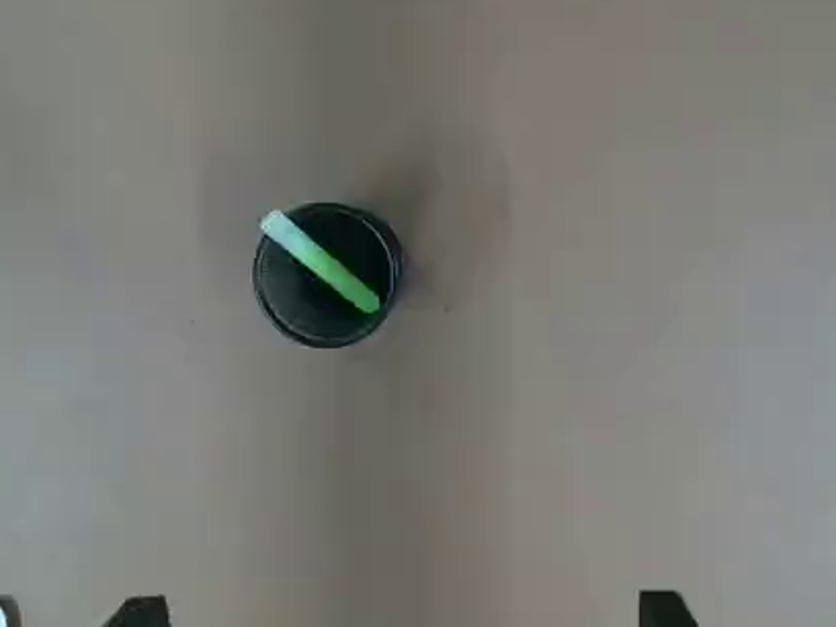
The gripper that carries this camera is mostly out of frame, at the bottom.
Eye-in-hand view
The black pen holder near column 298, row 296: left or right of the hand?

Left.

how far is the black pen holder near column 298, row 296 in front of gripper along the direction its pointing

Looks like 13.5 in.

